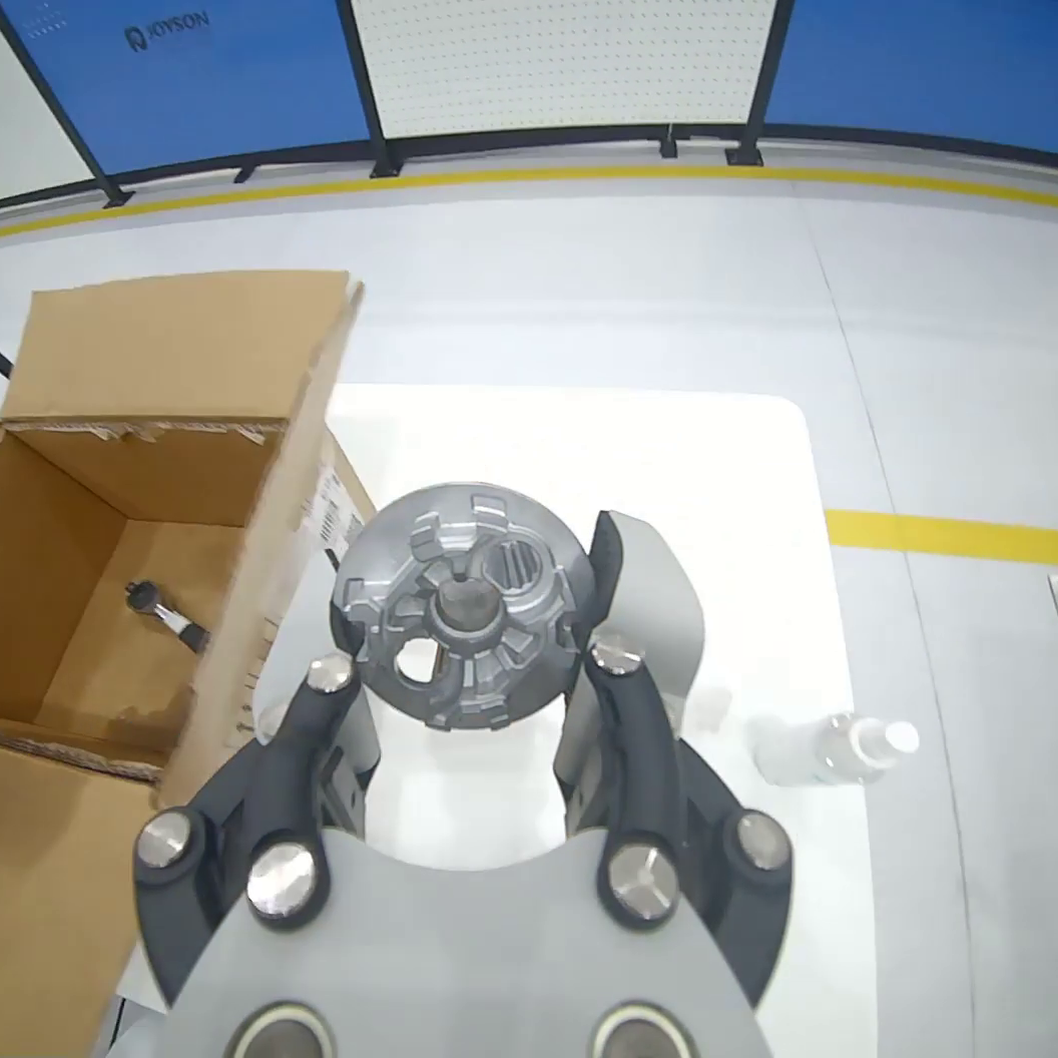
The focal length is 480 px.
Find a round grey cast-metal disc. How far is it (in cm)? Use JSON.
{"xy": [472, 571], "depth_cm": 10.1}
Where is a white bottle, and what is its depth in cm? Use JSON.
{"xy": [846, 747], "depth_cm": 24.7}
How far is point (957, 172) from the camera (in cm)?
164.3
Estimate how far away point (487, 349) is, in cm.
141.3
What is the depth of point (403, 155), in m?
2.000
